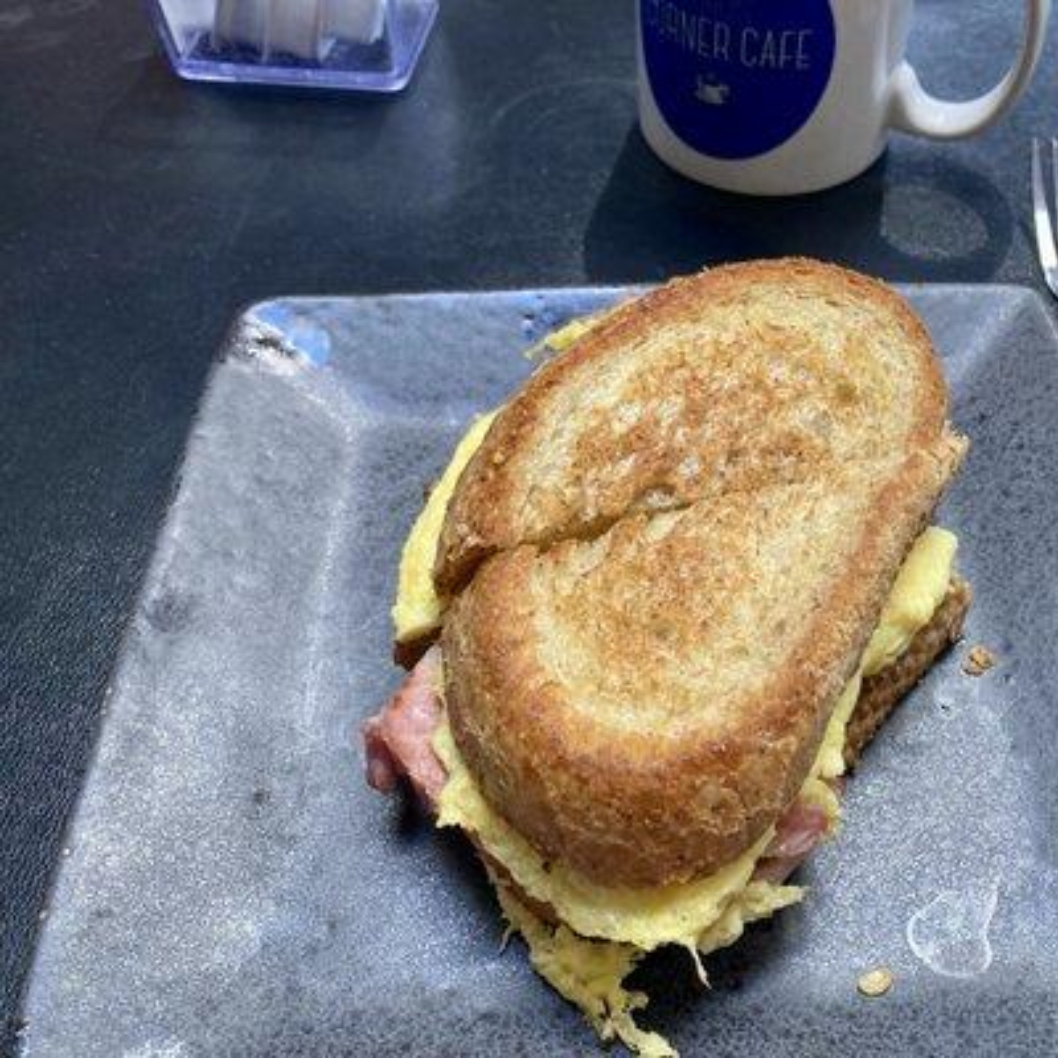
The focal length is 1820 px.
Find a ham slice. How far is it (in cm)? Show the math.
Pixel: (427, 773)
Edges: (363, 726), (813, 847)
Apparent size = √((813 − 363)² + (847 − 726)²) = 466 px
Actual size ≈ 10.7 cm
Depth = focal length × actual size ÷ apparent size = 1820 × 10.7 ÷ 466 = 41.8 cm
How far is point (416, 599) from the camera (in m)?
0.440
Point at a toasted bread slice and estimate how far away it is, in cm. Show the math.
Pixel: (702, 408)
Edges: (448, 509), (924, 329)
Apparent size = √((924 − 448)² + (509 − 329)²) = 509 px
Actual size ≈ 12.5 cm
Depth = focal length × actual size ÷ apparent size = 1820 × 12.5 ÷ 509 = 44.7 cm
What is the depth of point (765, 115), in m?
0.570
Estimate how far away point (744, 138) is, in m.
0.581
